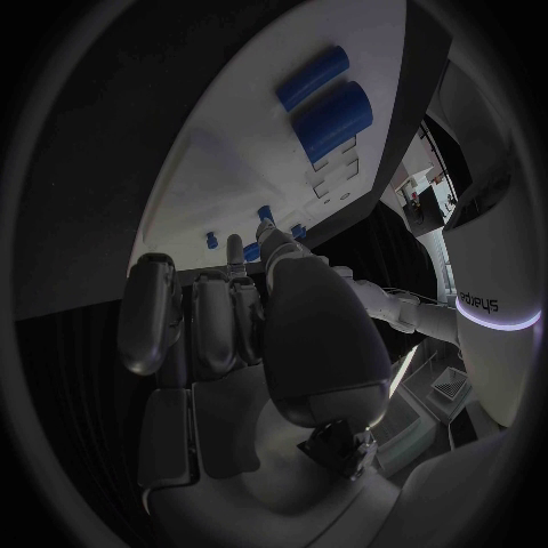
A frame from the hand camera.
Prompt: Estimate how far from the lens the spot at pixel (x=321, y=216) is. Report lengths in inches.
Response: Maybe 14.1 in.

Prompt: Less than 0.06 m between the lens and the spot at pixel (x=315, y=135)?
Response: no

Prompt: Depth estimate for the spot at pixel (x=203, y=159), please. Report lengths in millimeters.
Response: Approximately 88 mm.

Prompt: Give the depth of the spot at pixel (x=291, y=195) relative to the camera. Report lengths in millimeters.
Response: It's 216 mm away.

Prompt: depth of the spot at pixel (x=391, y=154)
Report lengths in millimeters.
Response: Roughly 202 mm from the viewpoint.

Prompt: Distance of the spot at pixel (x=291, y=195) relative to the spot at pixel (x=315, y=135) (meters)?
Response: Straight line: 0.126 m.

